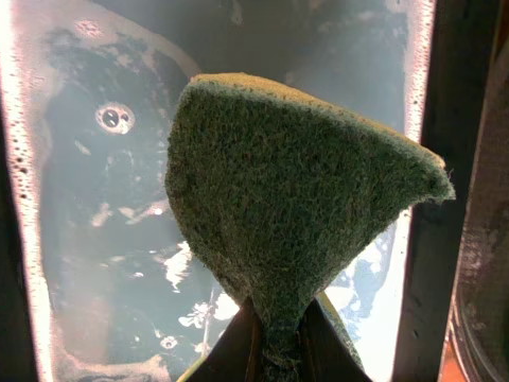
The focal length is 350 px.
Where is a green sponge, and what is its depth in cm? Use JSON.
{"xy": [288, 202], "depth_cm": 7.8}
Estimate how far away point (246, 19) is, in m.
0.13
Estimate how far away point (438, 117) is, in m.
0.15
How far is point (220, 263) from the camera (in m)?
0.09
